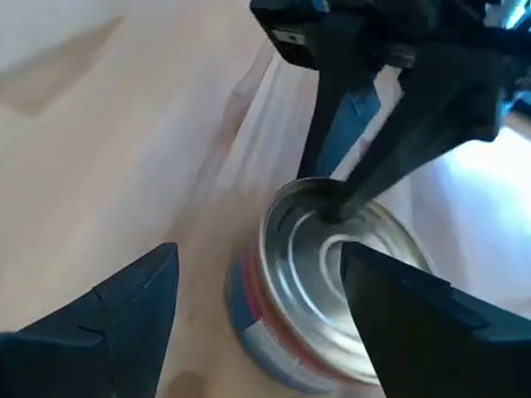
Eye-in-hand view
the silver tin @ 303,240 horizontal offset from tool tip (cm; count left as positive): -2
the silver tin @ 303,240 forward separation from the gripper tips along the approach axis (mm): 44
